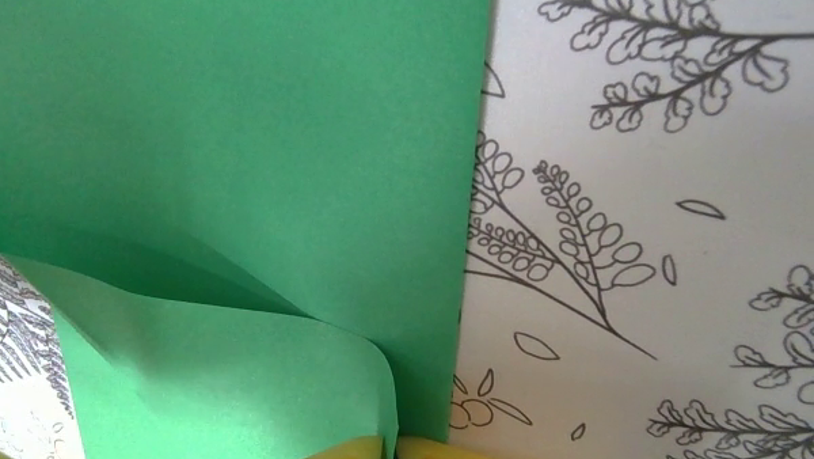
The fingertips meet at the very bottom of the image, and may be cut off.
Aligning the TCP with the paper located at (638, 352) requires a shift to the right.
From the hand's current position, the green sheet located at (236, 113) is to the left.
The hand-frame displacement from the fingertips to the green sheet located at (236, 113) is 0.9 inches left, 2.3 inches up and 0.4 inches forward.
